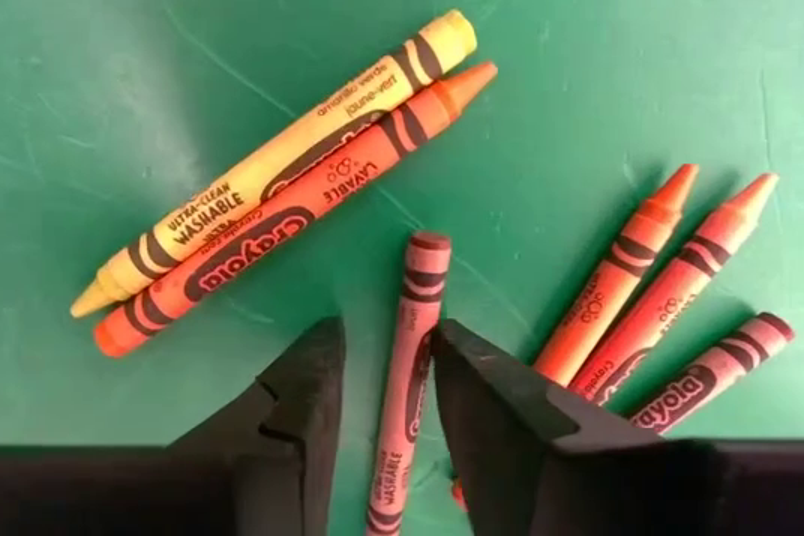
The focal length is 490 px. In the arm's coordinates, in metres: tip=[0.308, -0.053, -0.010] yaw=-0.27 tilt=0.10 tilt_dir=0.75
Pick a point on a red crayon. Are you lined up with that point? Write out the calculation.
Red crayon: pixel (402, 377)
Going straight down, the gripper lands at: (398, 343)
Error right in the image ≈ 0.000 m
Error up in the image ≈ -0.005 m
Image right, in the arm's axes = (cos(yaw), sin(yaw)) = (cos(-0.27), sin(-0.27)) = (0.964, -0.267)
Image up, in the arm's axes = (-sin(yaw), cos(yaw)) = (0.267, 0.964)
Move = error right × image right + error up × image up = 0.000 × (0.964, -0.267) + (-0.005) × (0.267, 0.964) = (-0.001, -0.005) m
New position = tip + move = (0.308, -0.053) + (-0.001, -0.005) = (0.307, -0.058) m
Distance to move = √((-0.001)² + (-0.005)²) = 0.005 m
Lined up (within 0.02 m)? 0.005 < 0.02, so yes
